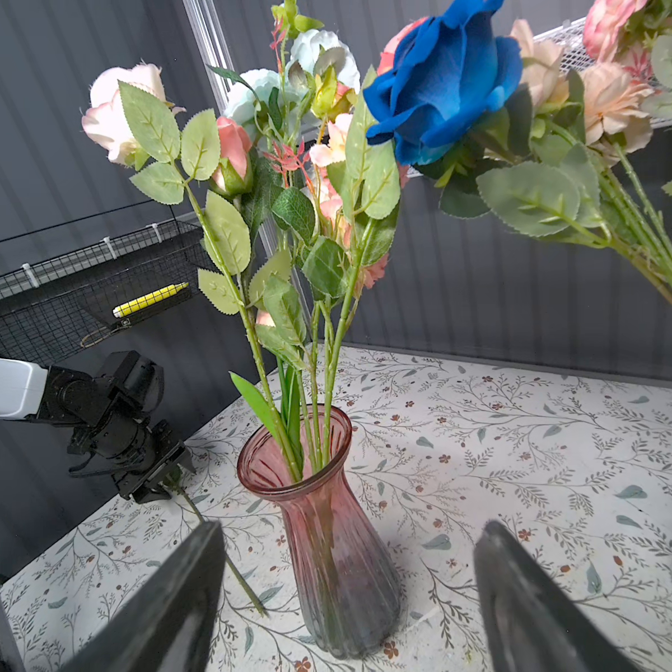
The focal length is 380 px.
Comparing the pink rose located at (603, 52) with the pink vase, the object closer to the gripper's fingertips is the pink vase.
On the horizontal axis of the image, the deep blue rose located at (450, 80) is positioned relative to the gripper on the right.
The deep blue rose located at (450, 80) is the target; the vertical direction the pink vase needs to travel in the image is up.
